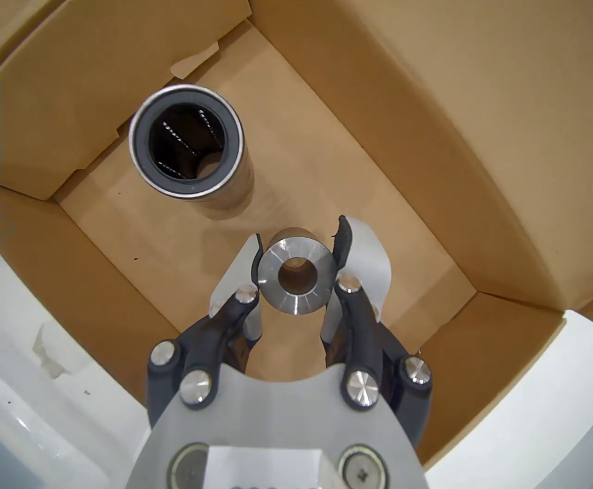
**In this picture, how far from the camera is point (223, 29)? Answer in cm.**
Around 14.6 centimetres.

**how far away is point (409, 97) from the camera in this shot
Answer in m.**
About 0.103 metres from the camera.

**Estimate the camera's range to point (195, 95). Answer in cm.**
That's 9.3 centimetres.

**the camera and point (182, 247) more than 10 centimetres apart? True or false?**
true

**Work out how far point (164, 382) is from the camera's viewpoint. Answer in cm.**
Close to 6.3 centimetres.

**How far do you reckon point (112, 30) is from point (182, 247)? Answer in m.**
About 0.134 metres.

